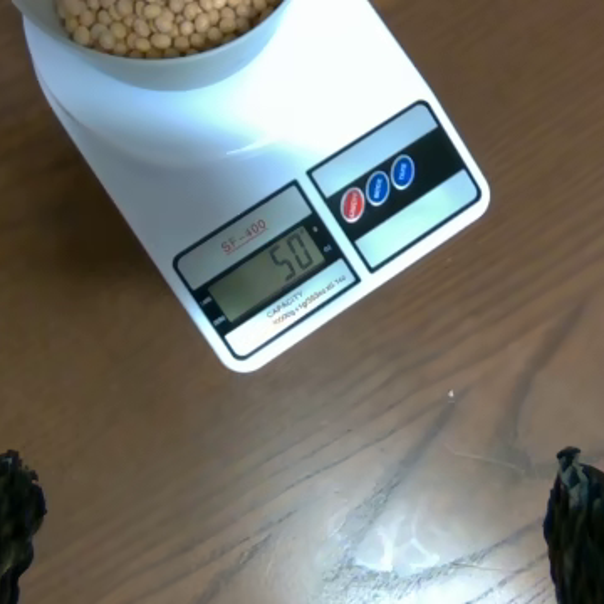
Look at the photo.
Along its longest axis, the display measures 5.2 centimeters.
